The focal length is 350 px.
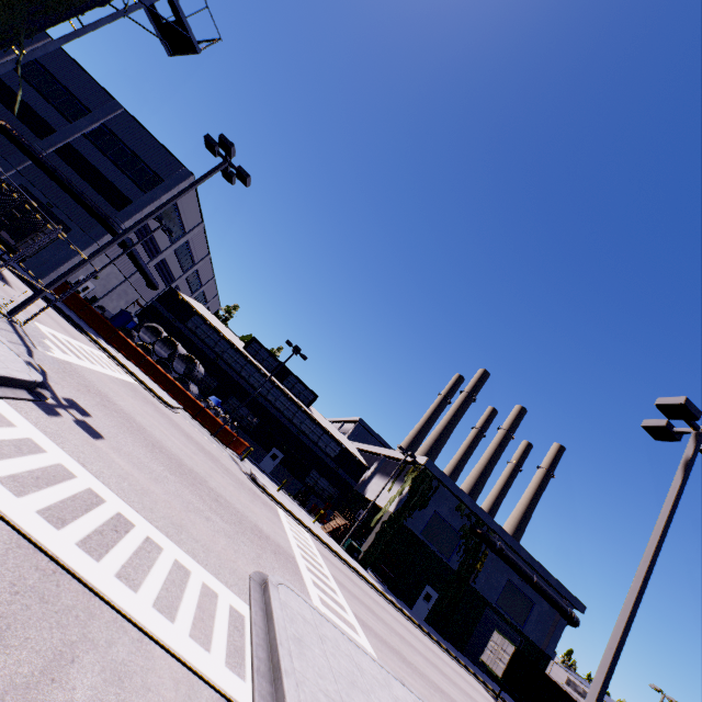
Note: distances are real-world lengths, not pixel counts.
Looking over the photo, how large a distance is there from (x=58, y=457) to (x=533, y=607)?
139 feet

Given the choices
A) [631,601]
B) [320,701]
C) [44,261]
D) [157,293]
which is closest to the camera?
[320,701]

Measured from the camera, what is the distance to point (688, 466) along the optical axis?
28.7 ft

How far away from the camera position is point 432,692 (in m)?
13.1

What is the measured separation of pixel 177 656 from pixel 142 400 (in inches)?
654

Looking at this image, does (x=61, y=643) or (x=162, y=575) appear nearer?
(x=61, y=643)

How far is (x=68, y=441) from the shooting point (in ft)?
24.9

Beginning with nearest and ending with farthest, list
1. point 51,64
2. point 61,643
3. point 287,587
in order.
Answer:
point 61,643 < point 287,587 < point 51,64

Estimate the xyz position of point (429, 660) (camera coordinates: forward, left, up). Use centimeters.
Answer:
(1814, -405, -1601)

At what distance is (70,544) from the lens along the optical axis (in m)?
4.86

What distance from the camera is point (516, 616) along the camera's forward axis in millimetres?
33188

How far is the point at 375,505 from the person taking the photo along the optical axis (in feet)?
126

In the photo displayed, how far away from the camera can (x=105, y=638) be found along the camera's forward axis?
3971 millimetres

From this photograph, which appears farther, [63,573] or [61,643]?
[63,573]

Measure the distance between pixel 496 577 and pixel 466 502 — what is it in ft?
26.3

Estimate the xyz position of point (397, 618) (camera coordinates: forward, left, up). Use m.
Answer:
(22.38, -2.97, -17.03)

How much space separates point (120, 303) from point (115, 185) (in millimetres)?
13496

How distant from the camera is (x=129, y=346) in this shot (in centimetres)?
2805

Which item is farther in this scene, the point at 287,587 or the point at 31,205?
the point at 31,205

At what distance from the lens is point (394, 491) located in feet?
113

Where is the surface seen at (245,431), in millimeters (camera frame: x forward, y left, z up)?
(37656, 11356, -8649)

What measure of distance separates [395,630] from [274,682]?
52.5 feet

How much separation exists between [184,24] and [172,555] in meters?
16.4
